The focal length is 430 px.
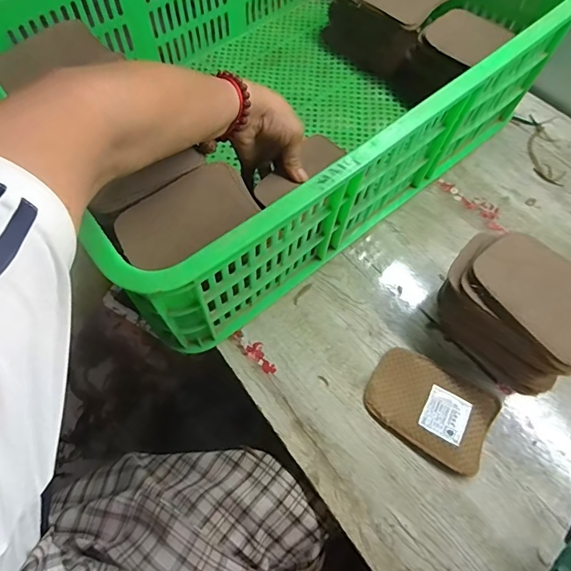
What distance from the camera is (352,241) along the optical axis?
54.2 centimetres

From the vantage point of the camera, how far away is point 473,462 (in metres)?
0.442

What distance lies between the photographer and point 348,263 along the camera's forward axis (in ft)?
1.761

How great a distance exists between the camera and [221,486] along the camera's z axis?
448mm

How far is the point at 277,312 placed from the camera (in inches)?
19.82

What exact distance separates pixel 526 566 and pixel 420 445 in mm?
123

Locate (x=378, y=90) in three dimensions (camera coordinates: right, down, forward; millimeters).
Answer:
(142, -304, 656)

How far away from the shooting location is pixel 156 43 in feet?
1.970

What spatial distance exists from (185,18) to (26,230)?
0.593 meters

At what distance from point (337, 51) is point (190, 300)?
54.7cm

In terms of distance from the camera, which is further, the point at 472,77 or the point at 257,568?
the point at 257,568

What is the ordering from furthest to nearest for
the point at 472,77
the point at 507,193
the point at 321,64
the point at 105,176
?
1. the point at 321,64
2. the point at 507,193
3. the point at 472,77
4. the point at 105,176

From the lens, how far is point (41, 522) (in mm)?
180

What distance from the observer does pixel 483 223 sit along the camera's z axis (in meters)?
0.571

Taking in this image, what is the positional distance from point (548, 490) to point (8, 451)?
47.4 centimetres

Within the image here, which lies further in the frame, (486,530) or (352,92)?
(352,92)

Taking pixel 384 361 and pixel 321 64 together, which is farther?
pixel 321 64

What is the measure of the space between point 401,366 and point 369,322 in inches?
2.34

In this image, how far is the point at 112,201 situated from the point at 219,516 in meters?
0.320

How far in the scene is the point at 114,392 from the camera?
99.1cm

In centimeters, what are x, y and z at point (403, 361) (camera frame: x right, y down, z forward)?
(12.4, 7.9, 48.0)

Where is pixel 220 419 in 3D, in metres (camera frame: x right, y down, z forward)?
(-0.154, 0.307, 1.003)

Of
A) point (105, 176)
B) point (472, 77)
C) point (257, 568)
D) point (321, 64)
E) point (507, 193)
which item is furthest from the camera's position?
point (321, 64)
